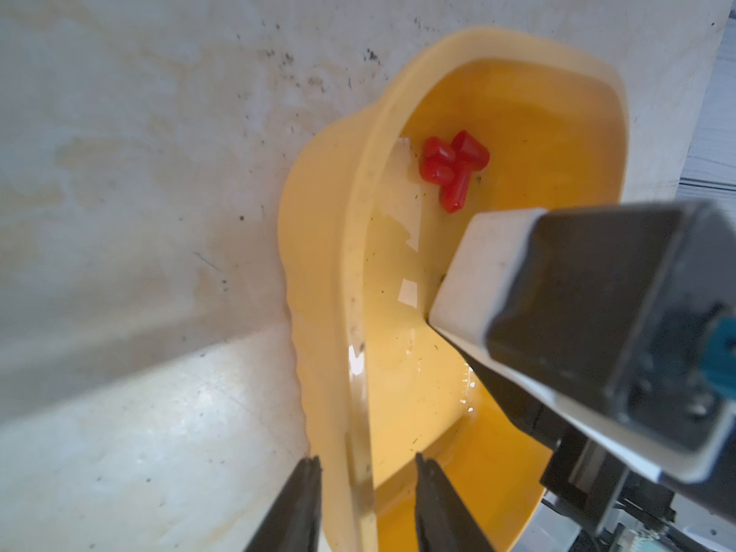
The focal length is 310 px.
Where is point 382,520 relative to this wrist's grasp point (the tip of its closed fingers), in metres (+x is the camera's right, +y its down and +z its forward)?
(0.013, 0.095, 0.102)

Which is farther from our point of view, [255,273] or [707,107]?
[707,107]

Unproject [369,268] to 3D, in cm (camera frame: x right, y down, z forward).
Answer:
(0.0, -0.3, 14.1)

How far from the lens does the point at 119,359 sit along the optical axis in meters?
0.09

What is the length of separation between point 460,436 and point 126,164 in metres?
0.25

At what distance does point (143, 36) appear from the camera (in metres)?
0.08

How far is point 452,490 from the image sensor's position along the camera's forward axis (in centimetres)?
7.6

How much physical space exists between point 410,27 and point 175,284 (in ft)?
0.43

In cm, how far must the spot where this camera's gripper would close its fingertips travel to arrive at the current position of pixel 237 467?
6.5

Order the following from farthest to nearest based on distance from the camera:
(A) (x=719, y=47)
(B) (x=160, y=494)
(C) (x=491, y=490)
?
(A) (x=719, y=47) → (C) (x=491, y=490) → (B) (x=160, y=494)

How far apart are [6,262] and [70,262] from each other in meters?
0.01

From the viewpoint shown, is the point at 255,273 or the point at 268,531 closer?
the point at 268,531

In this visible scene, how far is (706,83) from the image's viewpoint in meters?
0.48

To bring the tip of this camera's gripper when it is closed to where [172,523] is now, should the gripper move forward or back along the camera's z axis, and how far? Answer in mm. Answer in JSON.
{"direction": "forward", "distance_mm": 21}

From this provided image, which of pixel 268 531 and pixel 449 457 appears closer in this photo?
pixel 268 531

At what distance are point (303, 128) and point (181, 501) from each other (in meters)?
0.14

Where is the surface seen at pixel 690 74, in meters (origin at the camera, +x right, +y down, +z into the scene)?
(0.405, -0.239, 0.415)

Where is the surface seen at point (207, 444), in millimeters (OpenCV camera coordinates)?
(-63, 62, 115)

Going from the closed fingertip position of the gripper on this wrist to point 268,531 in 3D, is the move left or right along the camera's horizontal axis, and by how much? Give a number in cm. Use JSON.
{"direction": "left", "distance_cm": 1.7}

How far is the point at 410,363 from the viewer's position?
17.8 cm

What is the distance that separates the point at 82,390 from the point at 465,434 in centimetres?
23.5

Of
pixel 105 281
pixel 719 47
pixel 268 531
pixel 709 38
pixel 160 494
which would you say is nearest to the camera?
pixel 268 531

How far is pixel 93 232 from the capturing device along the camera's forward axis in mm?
81

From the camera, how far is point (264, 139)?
0.342 ft

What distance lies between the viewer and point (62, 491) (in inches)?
3.51

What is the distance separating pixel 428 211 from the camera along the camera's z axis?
15.5 centimetres

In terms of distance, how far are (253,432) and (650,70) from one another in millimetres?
456
